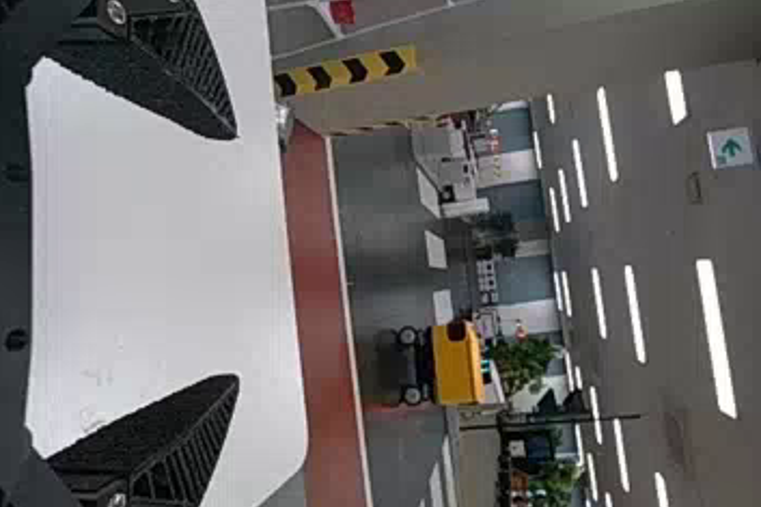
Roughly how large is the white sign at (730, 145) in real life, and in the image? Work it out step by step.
Physical size ≈ 22.3 cm
Edges: (727, 129), (734, 165)
Apparent size = √((734 - 727)² + (165 - 129)²) = 37 px
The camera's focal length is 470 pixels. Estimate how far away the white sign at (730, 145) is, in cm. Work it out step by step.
Depth = focal length · physical size / apparent size = 470 · 22.3 / 37 = 283.3 cm
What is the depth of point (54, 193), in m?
0.304
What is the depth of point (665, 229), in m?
4.639
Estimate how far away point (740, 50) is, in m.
2.548
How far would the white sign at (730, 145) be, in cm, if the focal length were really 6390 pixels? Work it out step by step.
Depth = focal length · physical size / apparent size = 6390 · 22.3 / 37 = 3851.3 cm
